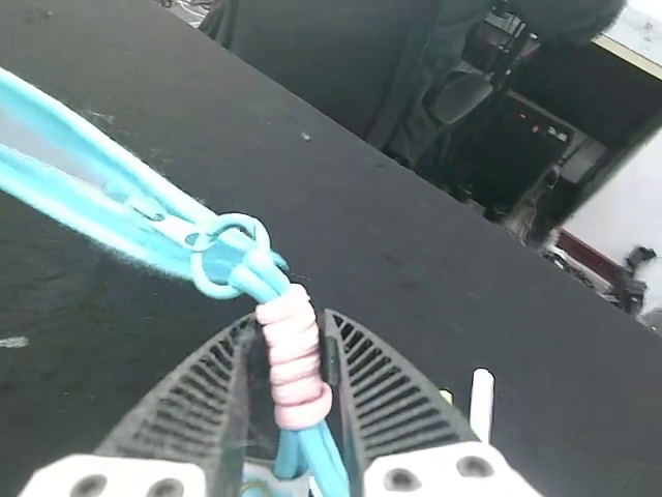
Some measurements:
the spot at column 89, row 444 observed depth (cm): 24.3
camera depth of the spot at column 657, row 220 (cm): 158.6
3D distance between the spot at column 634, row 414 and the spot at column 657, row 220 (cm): 153.3
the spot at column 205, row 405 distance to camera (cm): 9.1
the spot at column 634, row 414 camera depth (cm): 35.4
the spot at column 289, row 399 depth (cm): 12.3
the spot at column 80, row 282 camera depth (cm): 29.6
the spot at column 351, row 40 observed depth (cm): 68.5
